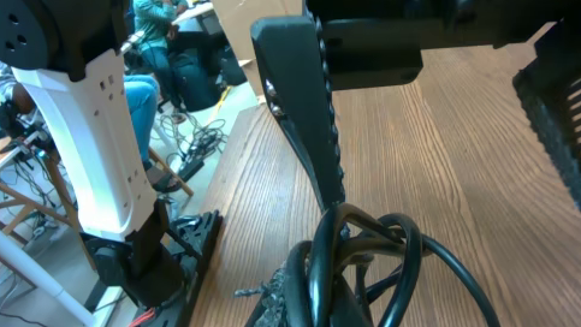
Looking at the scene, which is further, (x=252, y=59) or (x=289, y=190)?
(x=252, y=59)

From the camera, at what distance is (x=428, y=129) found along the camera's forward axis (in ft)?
2.039

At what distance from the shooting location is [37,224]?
2.998 meters

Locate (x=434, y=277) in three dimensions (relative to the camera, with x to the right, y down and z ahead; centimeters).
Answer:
(15.4, 12.1, 40.9)

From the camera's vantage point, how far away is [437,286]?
40.0 cm

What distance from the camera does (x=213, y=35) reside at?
3.579 m

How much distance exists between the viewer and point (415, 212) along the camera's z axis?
492 mm

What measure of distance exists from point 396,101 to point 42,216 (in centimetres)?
312.8

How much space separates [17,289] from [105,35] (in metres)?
2.583

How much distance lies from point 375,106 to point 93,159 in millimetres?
532

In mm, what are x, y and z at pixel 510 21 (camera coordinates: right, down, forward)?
(85, -55, 142)

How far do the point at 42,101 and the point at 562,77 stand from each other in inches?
13.56

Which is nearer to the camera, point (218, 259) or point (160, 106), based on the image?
point (218, 259)

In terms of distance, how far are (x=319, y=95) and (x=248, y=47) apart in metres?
0.847

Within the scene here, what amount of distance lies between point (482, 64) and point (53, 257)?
8.837 ft

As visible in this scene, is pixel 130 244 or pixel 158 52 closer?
pixel 130 244

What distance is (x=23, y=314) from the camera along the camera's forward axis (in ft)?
6.914

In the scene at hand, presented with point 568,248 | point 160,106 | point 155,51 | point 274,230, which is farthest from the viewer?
point 160,106

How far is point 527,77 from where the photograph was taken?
17.1 centimetres

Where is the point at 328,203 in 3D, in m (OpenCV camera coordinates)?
(0.013, 0.013, 0.129)

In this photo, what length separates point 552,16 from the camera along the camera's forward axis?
0.140 m

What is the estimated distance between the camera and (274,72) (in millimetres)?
124

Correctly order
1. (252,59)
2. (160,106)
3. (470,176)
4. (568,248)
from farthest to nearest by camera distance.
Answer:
(160,106) > (252,59) > (470,176) > (568,248)
